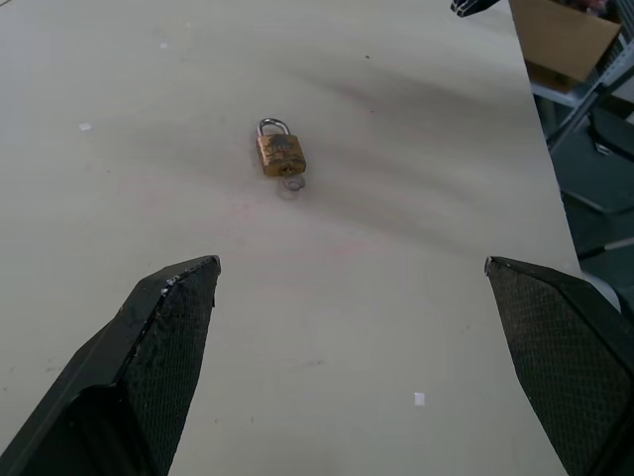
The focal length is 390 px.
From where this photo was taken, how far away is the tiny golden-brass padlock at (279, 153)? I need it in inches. 8.0 inches
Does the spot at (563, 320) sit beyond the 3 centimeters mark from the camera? yes
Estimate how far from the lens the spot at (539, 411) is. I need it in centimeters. 7.9 centimeters
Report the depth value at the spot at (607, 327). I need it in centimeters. 6.4 centimeters
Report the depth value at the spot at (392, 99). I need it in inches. 10.5 inches
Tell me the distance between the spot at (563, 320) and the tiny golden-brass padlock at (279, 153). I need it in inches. 6.3 inches
